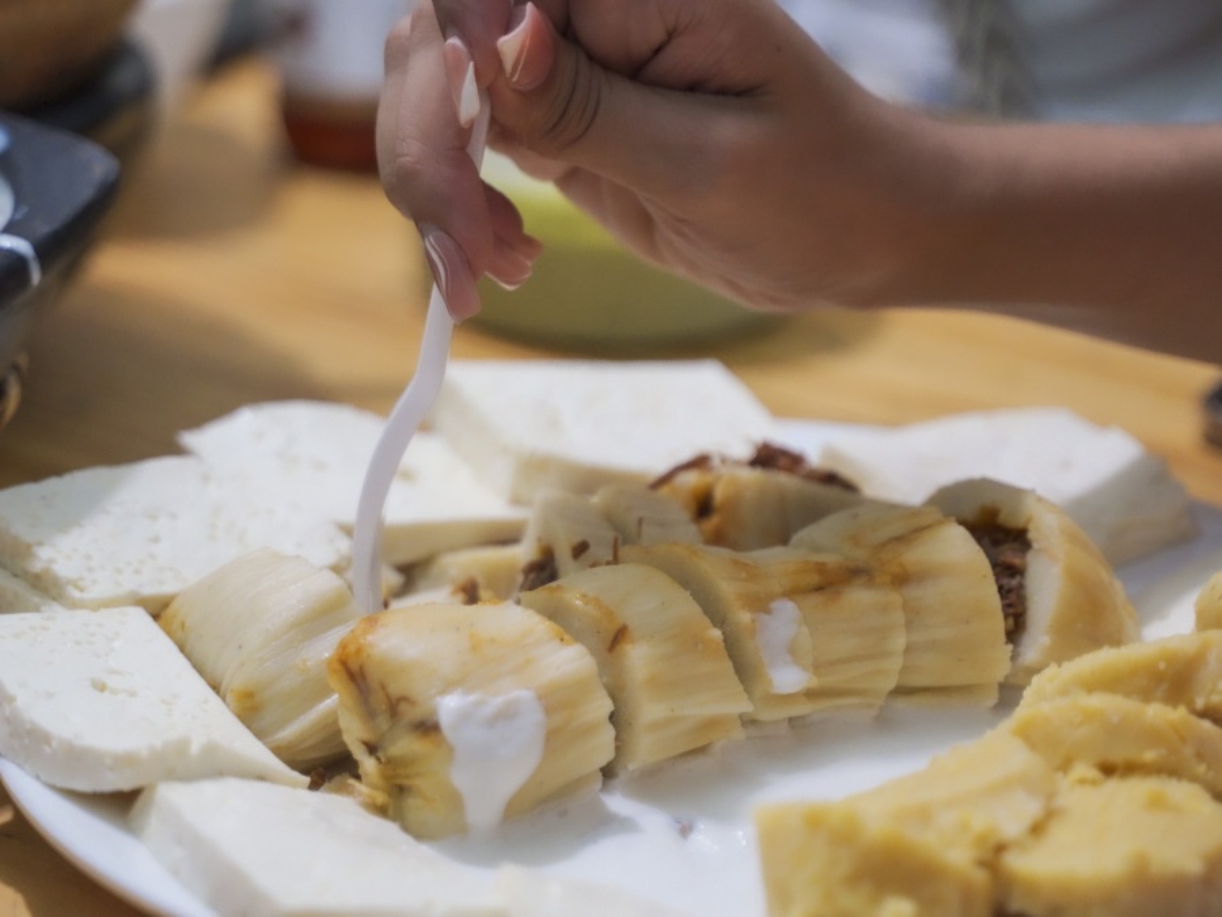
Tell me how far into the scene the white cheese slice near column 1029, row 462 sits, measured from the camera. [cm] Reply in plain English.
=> The white cheese slice near column 1029, row 462 has a depth from the camera of 50.7 centimeters.
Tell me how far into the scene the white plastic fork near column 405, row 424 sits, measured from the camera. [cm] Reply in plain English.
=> From the lens, the white plastic fork near column 405, row 424 is about 41.9 centimeters away.
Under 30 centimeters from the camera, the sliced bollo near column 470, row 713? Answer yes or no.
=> no
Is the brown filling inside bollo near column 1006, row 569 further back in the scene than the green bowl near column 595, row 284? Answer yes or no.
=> no
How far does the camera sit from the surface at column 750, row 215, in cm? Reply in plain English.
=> In camera coordinates, the surface at column 750, row 215 has a depth of 44.8 centimeters.
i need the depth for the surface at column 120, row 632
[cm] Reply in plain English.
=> The depth of the surface at column 120, row 632 is 39.7 centimeters.
